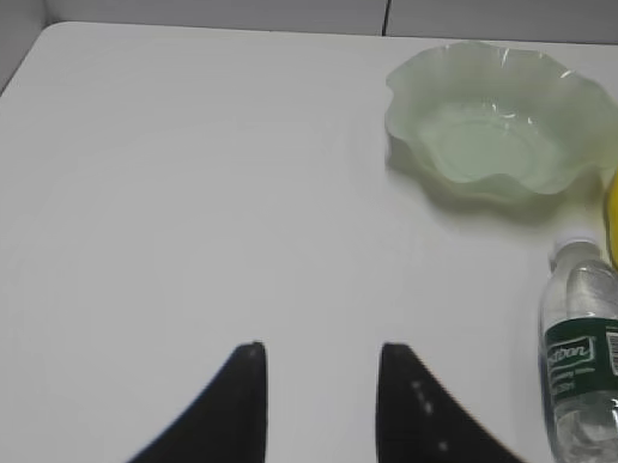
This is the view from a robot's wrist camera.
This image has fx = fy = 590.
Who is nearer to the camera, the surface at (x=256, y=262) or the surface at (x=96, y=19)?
The surface at (x=256, y=262)

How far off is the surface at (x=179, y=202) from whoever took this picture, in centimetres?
Roughly 49.4cm

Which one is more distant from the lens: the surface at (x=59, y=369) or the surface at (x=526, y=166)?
The surface at (x=526, y=166)

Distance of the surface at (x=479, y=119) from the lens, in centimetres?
Roughly 59.7cm

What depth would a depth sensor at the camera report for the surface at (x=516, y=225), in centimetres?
Roughly 49.6cm

